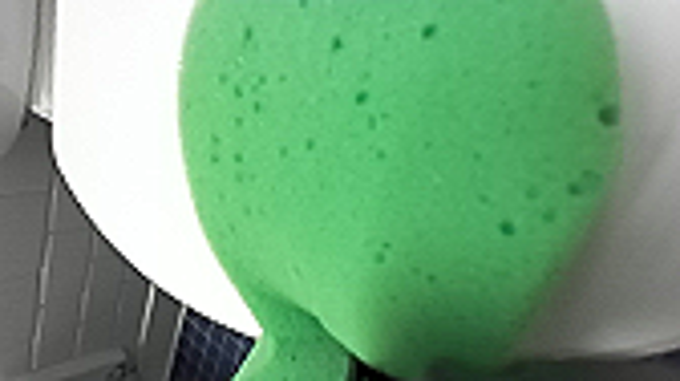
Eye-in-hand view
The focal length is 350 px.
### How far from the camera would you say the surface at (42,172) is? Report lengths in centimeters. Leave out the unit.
59

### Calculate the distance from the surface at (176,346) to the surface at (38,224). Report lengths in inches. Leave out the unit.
20

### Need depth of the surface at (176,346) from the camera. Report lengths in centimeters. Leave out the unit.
97

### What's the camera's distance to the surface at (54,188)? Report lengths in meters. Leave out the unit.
0.61

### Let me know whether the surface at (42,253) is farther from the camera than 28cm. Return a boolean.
true

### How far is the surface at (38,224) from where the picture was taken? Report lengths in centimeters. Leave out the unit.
62

